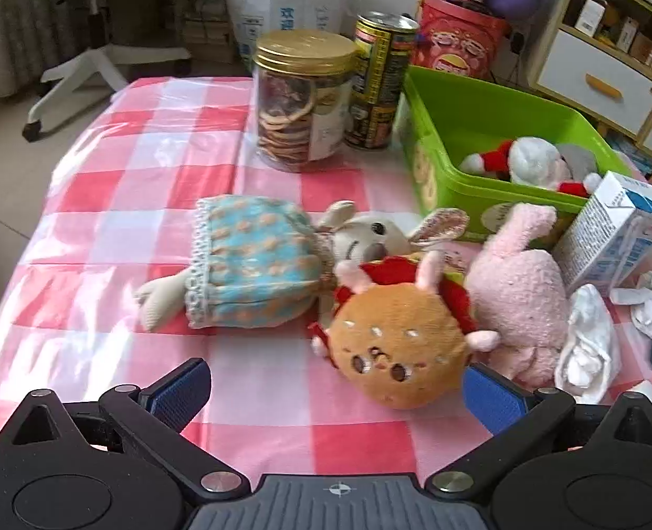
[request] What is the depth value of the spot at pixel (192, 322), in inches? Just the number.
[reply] 7.9
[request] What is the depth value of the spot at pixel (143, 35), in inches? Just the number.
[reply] 51.0
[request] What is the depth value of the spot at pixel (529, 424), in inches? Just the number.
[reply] 2.9
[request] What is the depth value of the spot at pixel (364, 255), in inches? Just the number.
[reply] 9.0
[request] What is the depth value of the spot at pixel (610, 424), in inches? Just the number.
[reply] 2.6
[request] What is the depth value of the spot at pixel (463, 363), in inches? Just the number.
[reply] 6.7
